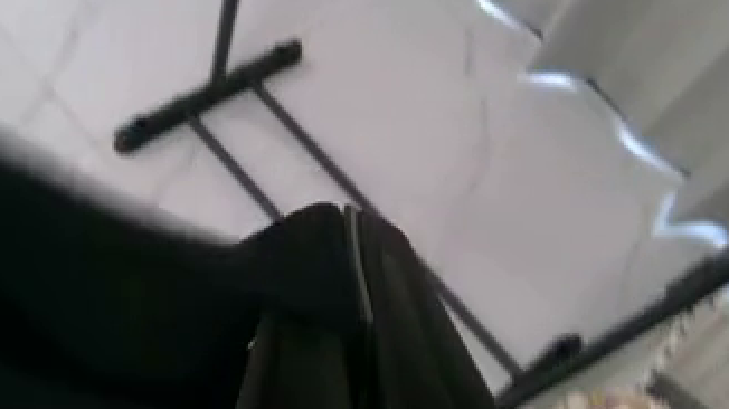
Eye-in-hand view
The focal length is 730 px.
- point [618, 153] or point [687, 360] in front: point [687, 360]
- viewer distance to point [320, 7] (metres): 1.5
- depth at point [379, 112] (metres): 1.4
